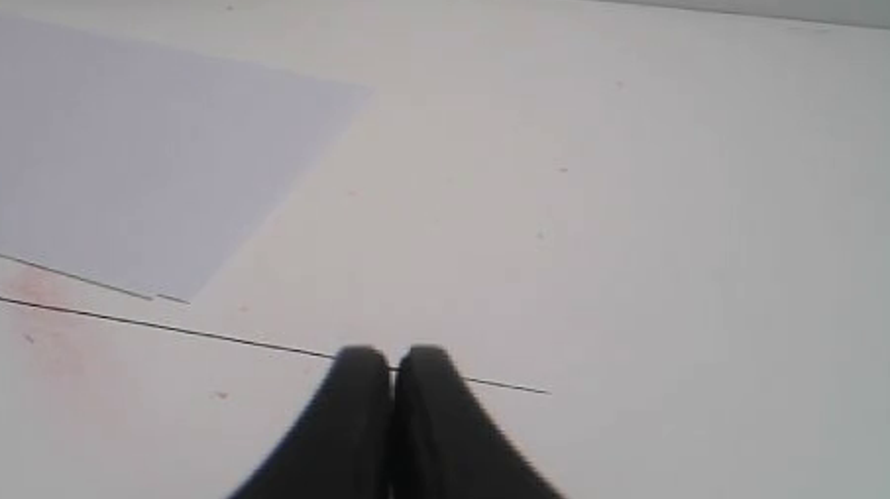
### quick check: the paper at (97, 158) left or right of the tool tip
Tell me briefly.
To reach the paper at (97, 158), the hand has to go left.

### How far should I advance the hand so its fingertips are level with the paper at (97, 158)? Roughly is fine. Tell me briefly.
Looking down the gripper's axis, the fingertips are behind the paper at (97, 158) by 15 inches.

